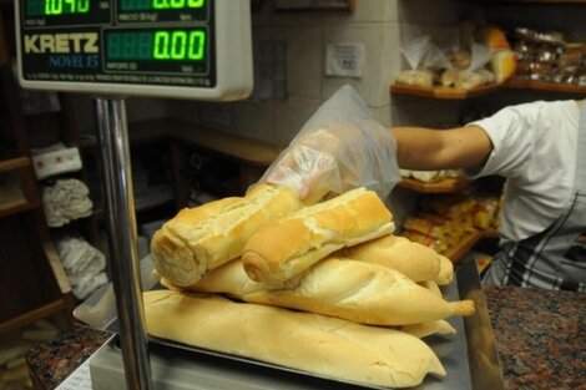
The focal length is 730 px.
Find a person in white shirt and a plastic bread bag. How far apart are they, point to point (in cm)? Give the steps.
Person in white shirt: pixel (479, 152), depth ≈ 140.3 cm
Plastic bread bag: pixel (338, 152), depth ≈ 103.3 cm
Offset across the image ≈ 29.4 cm
Depth offset = 140.3 - 103.3 = 37.0 cm
Straight-line distance = sqrt(offset across the image^2 + depth offset^2) = sqrt(29.4^2 + 37.0^2) = 47.3 cm
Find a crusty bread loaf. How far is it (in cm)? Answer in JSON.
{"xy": [342, 292], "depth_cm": 86.8}
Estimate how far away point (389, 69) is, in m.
1.915
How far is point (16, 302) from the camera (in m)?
1.929
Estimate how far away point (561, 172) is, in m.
1.404
